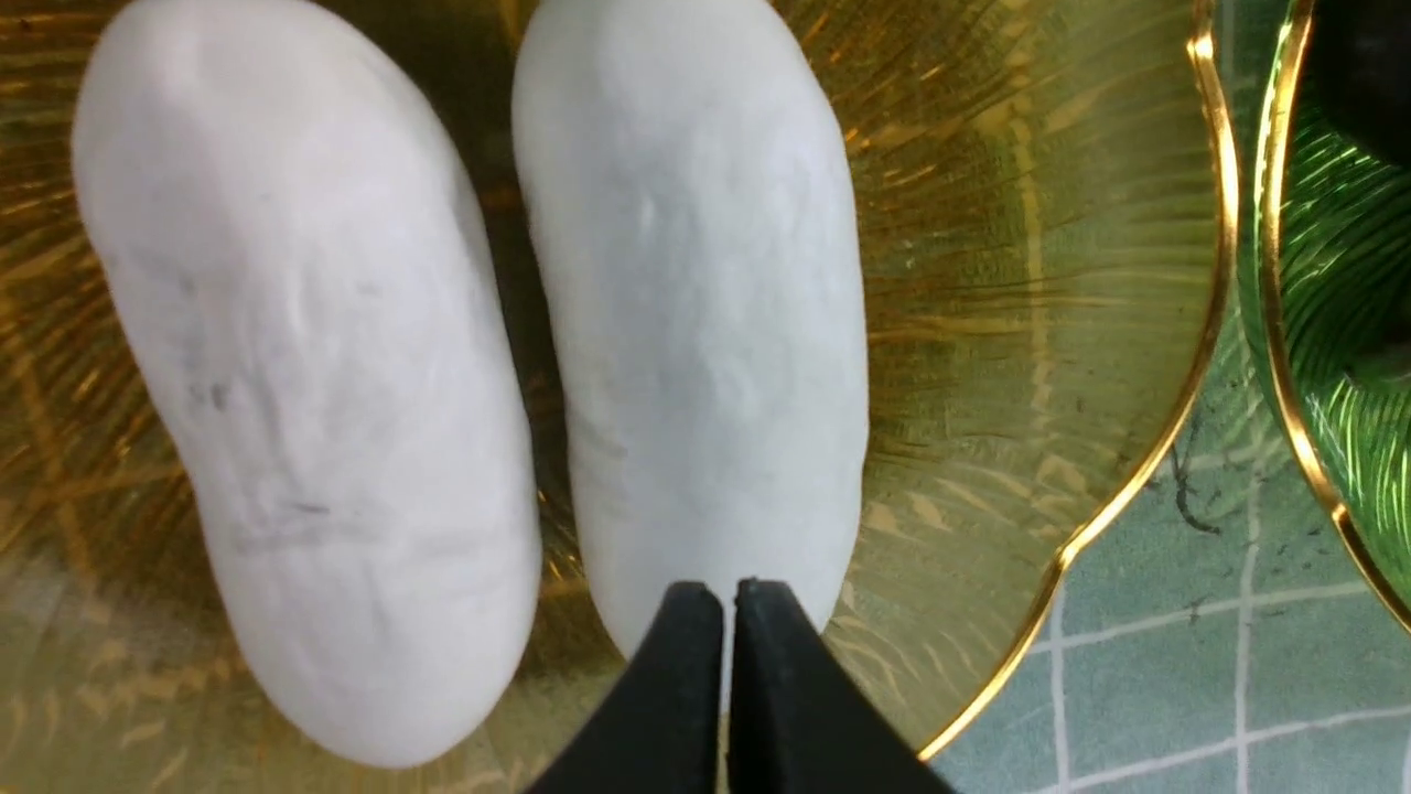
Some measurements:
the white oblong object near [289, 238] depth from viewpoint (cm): 13
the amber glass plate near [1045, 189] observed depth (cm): 19
